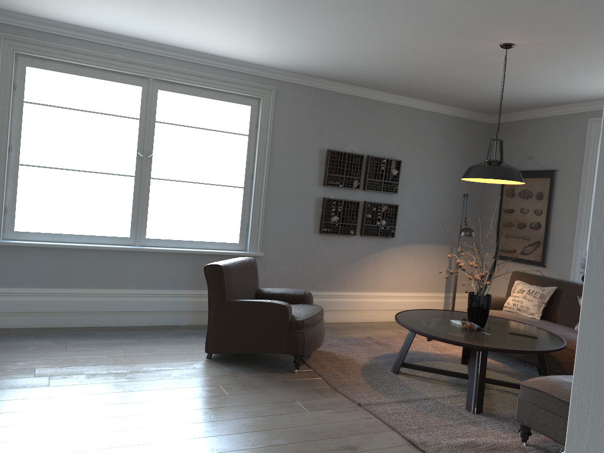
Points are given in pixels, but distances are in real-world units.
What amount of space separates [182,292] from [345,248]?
196 centimetres

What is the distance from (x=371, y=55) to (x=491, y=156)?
301 cm

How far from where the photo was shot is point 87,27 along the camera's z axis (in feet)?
15.4

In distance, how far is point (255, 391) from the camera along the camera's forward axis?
12.0 ft

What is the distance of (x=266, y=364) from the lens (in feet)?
14.2

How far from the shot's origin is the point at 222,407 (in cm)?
334

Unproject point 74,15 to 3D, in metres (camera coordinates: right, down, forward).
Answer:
(-1.91, -1.74, 4.39)

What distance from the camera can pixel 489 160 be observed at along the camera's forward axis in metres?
4.11

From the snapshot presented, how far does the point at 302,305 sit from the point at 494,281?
3.27 m

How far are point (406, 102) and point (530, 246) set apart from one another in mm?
2279

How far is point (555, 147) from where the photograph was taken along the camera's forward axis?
6.09m

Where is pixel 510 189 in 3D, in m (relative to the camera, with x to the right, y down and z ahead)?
(2.63, -0.43, 6.59)

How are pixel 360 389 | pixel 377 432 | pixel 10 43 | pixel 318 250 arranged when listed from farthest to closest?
pixel 318 250
pixel 10 43
pixel 360 389
pixel 377 432

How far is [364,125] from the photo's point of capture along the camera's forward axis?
6.14 meters

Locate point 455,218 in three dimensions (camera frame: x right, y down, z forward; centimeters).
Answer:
(200, -6, 685)

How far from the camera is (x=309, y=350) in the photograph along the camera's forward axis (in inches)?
165

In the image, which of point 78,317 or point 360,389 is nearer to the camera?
point 360,389

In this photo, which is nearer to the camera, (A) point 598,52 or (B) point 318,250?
(A) point 598,52

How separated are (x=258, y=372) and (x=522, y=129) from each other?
459 centimetres

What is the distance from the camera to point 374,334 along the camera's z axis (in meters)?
5.72

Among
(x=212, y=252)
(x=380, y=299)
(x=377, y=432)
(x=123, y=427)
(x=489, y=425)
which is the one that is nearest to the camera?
(x=123, y=427)

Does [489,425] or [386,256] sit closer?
[489,425]

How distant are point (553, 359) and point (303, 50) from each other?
3.46 meters
